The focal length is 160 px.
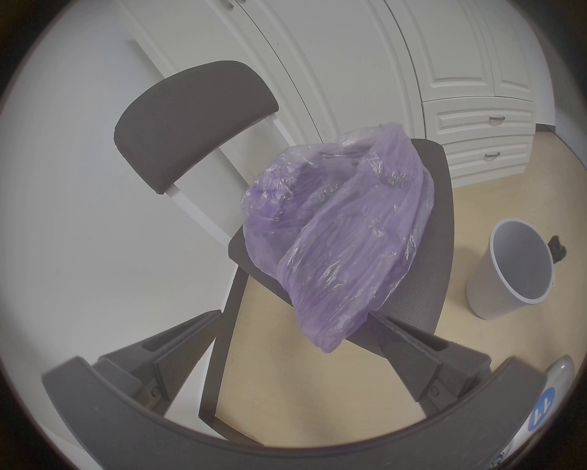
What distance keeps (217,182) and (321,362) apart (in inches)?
39.10

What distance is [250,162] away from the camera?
64.7 cm

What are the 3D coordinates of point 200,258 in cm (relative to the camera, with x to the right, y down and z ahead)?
(-42.7, 10.3, 66.4)

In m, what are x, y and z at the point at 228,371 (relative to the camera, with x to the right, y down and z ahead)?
(-0.295, 0.622, 0.556)

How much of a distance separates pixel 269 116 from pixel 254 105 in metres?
0.068

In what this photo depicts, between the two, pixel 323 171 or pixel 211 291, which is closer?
pixel 323 171

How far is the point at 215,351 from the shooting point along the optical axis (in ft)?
1.867

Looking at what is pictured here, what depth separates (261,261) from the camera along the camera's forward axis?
183 millimetres

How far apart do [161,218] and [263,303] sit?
0.594 metres

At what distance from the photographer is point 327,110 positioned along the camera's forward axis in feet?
1.474

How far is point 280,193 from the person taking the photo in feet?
0.866

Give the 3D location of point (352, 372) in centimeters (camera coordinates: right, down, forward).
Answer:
(18.6, 43.0, 38.4)

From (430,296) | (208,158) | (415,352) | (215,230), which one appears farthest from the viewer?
(208,158)

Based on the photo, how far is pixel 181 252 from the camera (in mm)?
586

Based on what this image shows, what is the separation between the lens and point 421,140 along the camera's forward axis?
236 millimetres

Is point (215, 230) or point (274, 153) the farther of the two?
point (274, 153)

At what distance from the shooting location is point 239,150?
1.984 feet

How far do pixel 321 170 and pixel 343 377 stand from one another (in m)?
0.588

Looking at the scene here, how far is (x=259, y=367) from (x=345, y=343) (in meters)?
0.369

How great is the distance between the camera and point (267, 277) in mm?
220

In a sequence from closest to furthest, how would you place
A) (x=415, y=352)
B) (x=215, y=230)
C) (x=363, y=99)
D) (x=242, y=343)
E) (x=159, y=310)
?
(x=415, y=352) < (x=215, y=230) < (x=363, y=99) < (x=159, y=310) < (x=242, y=343)

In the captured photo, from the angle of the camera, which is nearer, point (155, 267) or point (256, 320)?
point (155, 267)

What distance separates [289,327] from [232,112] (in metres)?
0.726
